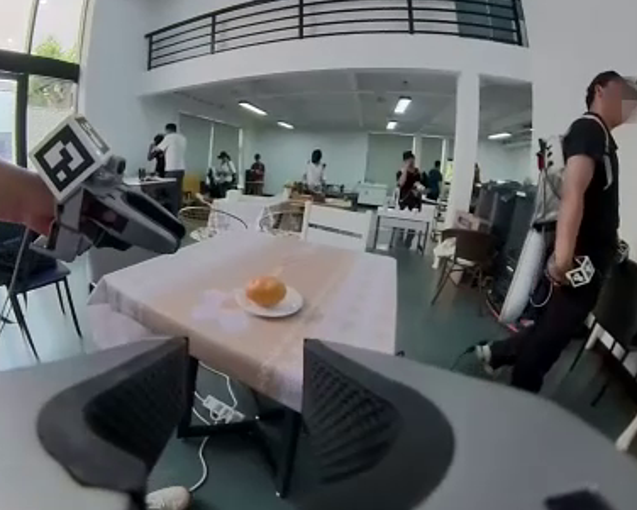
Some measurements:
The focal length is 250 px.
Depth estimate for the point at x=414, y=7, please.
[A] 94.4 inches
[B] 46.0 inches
[A]
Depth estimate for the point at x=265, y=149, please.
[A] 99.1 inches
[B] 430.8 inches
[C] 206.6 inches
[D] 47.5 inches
[C]
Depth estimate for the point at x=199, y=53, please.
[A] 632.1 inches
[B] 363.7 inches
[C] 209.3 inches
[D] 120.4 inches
[D]
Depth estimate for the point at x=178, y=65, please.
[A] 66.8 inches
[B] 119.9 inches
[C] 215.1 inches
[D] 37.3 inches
[B]
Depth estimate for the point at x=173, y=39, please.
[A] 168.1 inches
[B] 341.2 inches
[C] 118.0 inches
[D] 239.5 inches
[C]
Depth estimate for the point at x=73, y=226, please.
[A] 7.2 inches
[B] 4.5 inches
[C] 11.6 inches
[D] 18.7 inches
[A]
